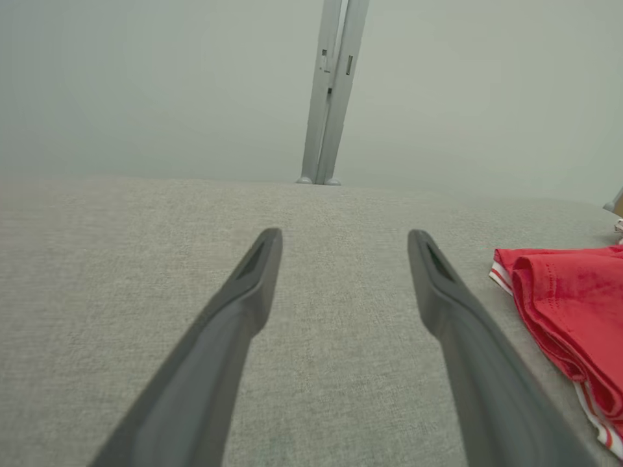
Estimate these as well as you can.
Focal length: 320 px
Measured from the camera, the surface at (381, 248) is 29.5 cm away.
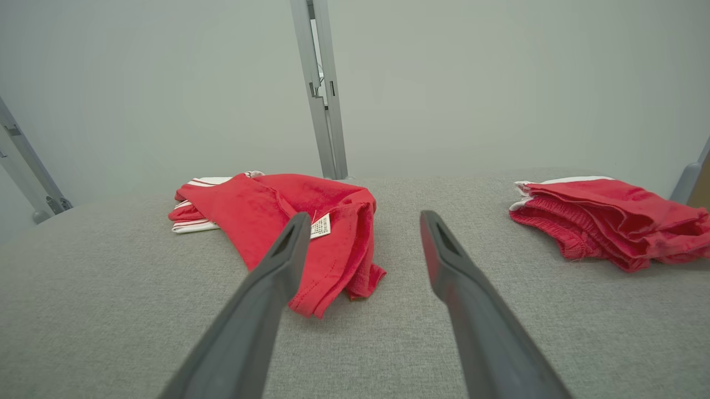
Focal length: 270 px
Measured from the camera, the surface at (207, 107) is 74.7 cm away.
